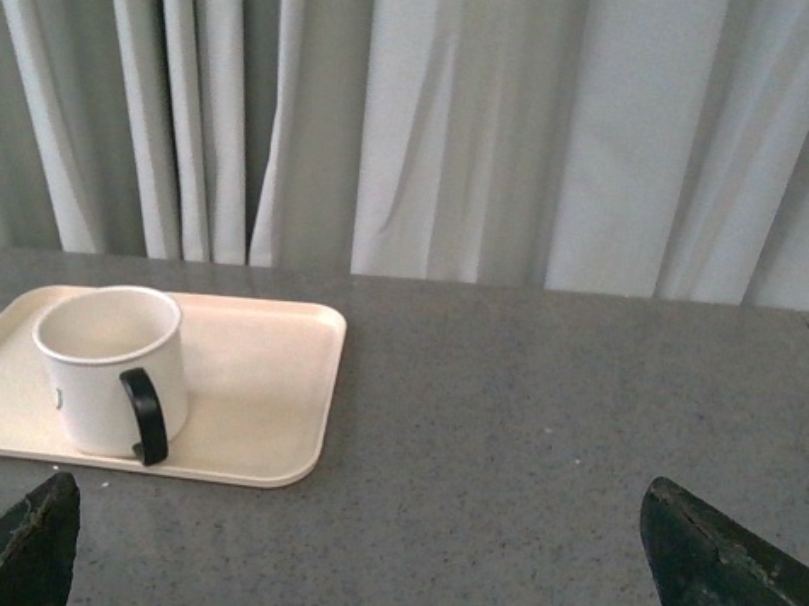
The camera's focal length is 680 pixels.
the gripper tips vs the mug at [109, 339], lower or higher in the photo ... lower
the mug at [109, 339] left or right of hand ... left
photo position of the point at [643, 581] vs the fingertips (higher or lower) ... lower
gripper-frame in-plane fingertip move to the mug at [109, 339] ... left: 0.153 metres, down: 0.177 metres
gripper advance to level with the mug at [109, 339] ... 0.355 metres
